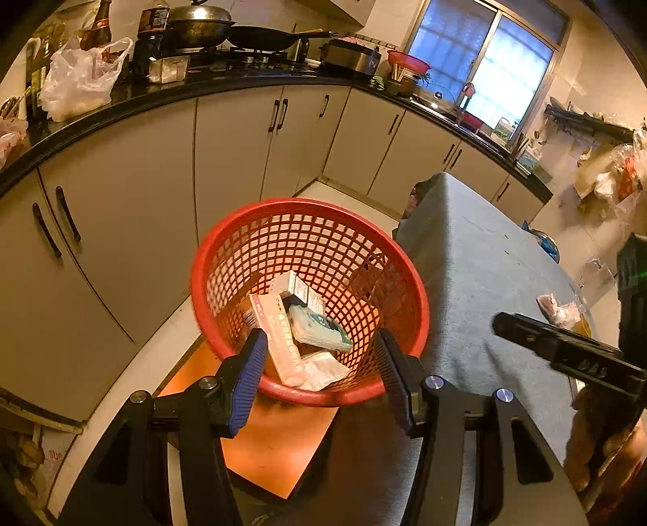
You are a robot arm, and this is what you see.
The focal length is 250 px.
Operator: Of the point at (x=341, y=173) and the red basket at pixel (x=309, y=300), which one is farther from the camera?
Robot: The point at (x=341, y=173) is farther.
Operator: When you look at this picture and think about how far things are from the camera, which would you say is nearer, the point at (x=366, y=181) or the orange stool at pixel (x=263, y=445)?
Robot: That would be the orange stool at pixel (x=263, y=445).
Operator: how far away is the point at (x=130, y=358) from the camera in this shot
Robot: The camera is 636 millimeters from the point at (x=130, y=358).
Operator: Not the pixel distance, the real one: how far is the red basket at pixel (x=309, y=300) from the orange stool at pixel (x=263, y=445)?
Robot: Roughly 201 millimeters.
Operator: Using depth, how far is the point at (x=130, y=358) from the point at (x=341, y=173)?
Robot: 1616 millimeters or so.
Operator: Which is closer to the camera if you compare the point at (x=382, y=288) and the point at (x=331, y=397)?
Robot: The point at (x=331, y=397) sits closer.
Operator: In three-dimensional space, how far apart are the point at (x=312, y=353) and the point at (x=366, y=181)?
Robot: 1521 millimeters or so.
